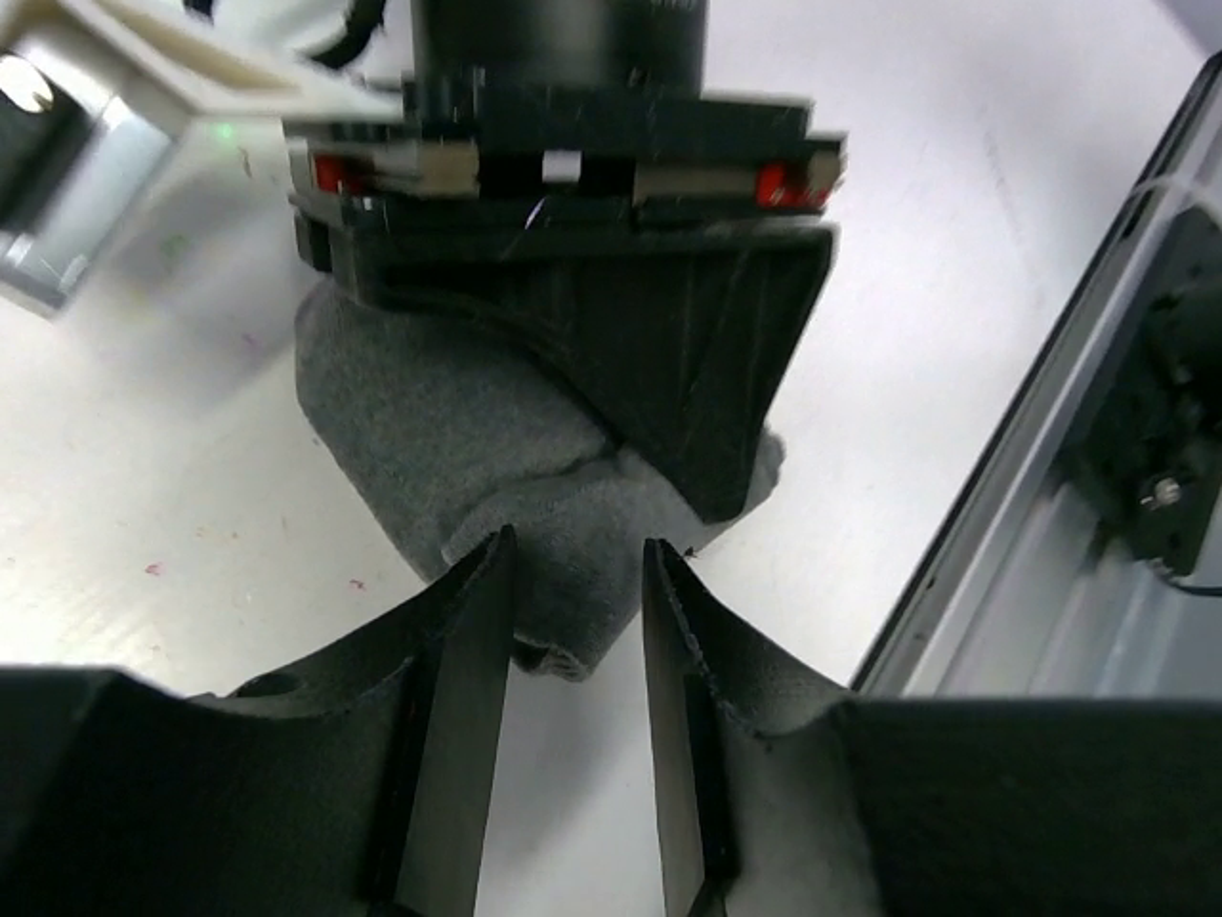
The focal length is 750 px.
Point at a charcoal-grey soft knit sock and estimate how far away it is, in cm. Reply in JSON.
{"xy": [455, 438], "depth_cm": 16.8}
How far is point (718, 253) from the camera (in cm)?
14.8
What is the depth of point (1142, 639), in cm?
27.4
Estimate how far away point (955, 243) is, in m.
0.30
